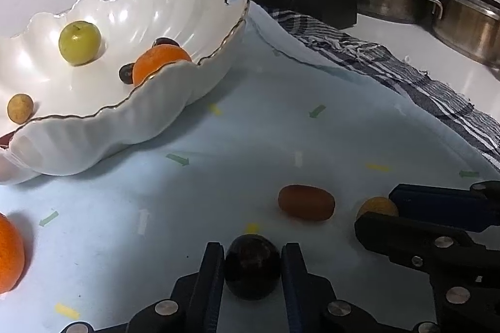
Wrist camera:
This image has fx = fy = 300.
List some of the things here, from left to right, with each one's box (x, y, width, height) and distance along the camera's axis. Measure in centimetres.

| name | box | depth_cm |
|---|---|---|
| small tan round fruit | [7, 93, 27, 32] | 19.3 |
| green round fruit | [58, 20, 43, 46] | 24.4 |
| red-brown oval fruit | [278, 185, 57, 37] | 14.7 |

